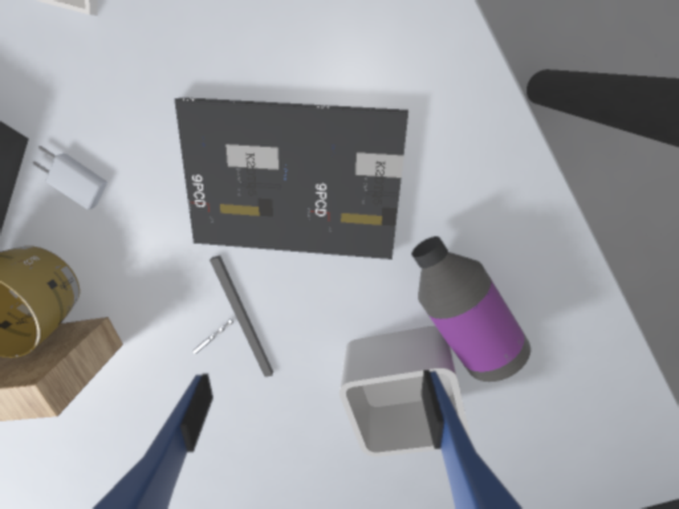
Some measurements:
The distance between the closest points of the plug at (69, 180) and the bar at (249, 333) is 12 cm.
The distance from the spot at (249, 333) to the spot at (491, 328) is 26 cm.
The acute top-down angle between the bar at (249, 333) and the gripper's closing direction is 75°.
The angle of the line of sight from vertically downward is 27°.
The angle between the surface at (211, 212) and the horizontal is 0°.
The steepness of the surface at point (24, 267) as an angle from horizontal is 85°.
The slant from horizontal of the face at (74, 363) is 90°.
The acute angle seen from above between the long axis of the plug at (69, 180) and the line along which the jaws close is 39°.
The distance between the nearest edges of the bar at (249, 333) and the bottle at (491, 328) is 19 cm.
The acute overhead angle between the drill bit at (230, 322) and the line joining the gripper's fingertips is 43°.
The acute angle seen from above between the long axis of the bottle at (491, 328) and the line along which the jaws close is 56°.
